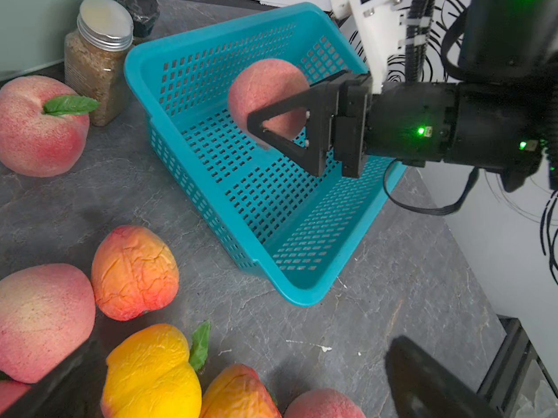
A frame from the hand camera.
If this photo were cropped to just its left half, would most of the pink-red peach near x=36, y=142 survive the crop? yes
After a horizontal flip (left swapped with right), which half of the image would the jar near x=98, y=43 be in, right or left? right
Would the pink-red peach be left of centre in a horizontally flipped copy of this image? no
